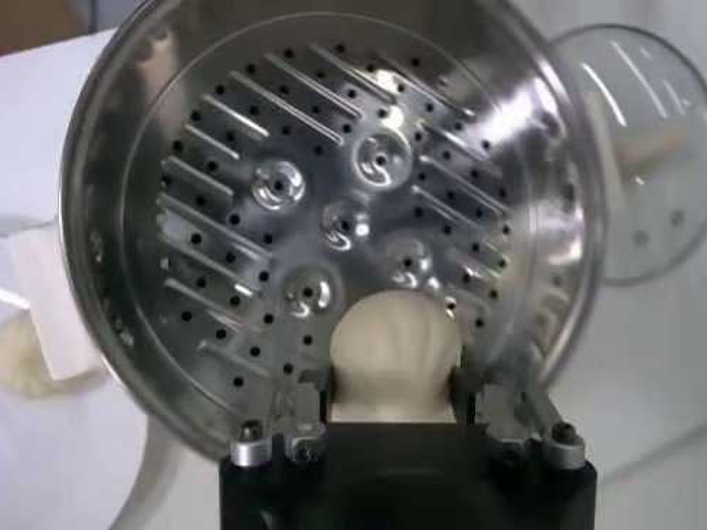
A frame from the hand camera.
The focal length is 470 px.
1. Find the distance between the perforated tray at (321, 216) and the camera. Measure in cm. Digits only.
31.6
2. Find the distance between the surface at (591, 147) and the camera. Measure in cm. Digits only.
27.3
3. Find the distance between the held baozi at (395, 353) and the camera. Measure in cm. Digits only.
22.6
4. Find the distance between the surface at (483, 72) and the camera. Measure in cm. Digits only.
32.6
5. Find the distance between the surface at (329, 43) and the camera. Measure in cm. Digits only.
32.0
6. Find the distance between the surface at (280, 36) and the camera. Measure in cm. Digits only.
31.2
